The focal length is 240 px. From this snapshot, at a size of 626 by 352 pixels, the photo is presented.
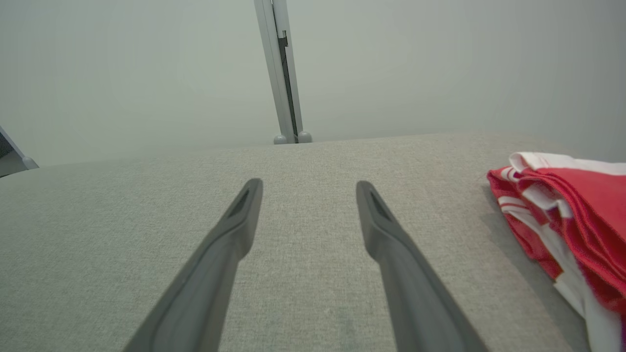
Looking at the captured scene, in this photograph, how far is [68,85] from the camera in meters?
0.641

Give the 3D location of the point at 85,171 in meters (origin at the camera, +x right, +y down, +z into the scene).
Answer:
(-0.382, 0.001, 0.398)

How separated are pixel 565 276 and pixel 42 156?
1298mm

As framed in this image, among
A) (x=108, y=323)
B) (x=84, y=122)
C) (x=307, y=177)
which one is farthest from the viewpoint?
(x=84, y=122)

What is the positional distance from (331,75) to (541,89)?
1.681ft

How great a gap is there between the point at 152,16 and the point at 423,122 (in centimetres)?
70.8

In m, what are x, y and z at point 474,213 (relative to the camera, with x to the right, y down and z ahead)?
(0.153, 0.039, 0.217)

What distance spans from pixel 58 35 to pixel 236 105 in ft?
1.531

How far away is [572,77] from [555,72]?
4.6 cm

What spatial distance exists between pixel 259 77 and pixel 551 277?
0.617 meters

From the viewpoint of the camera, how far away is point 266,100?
63.1 cm

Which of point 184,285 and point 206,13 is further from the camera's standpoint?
point 206,13

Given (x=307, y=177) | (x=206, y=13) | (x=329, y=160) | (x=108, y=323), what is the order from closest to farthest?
1. (x=108, y=323)
2. (x=307, y=177)
3. (x=329, y=160)
4. (x=206, y=13)

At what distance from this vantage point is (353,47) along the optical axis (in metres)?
0.555

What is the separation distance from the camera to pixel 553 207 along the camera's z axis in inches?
5.62

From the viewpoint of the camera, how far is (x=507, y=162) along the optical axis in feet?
0.920

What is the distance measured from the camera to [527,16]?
47.8 centimetres

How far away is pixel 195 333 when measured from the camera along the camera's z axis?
0.054 metres

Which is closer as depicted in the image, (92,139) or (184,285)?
(184,285)

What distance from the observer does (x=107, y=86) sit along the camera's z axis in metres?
0.634

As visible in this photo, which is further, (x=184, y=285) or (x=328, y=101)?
(x=328, y=101)

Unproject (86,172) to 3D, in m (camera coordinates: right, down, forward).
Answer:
(-0.380, 0.001, 0.397)

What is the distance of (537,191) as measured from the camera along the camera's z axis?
15.4cm
